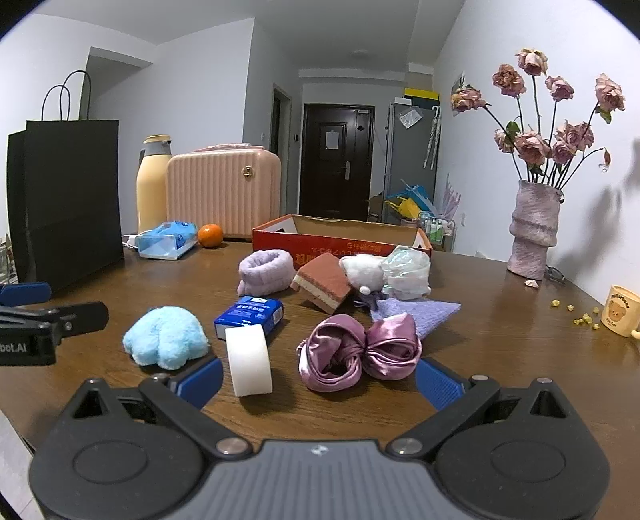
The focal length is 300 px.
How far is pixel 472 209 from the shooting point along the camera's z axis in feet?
5.585

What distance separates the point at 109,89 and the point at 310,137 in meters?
3.341

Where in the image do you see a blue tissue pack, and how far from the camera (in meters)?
[250,316], 0.323 meters

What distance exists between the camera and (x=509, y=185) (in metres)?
1.132

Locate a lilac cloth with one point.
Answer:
(420, 312)

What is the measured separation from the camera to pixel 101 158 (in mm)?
454

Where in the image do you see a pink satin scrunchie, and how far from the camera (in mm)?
[358,352], 264 mm

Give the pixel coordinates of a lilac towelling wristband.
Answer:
(264, 272)

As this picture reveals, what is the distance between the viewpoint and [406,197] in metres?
2.802

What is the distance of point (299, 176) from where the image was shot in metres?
4.774

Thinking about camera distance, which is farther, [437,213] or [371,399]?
[437,213]

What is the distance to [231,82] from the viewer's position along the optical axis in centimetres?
241.8

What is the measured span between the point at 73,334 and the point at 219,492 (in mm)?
158

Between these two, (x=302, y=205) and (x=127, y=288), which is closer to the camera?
(x=127, y=288)

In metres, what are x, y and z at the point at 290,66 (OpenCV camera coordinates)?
(-0.453, -3.260, 3.456)

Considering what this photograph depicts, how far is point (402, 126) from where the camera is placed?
2.755m

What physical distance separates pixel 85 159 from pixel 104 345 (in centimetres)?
41.0

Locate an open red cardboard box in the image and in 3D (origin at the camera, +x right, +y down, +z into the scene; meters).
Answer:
(340, 244), at (0.034, -0.076, 0.512)

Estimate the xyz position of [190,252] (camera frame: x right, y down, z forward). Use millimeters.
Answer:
(-302, -84, 637)

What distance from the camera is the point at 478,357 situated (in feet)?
1.024

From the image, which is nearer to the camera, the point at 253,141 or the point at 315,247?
the point at 315,247

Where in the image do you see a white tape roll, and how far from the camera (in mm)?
(248, 360), 219 mm

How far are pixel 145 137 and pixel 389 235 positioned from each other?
3.474m
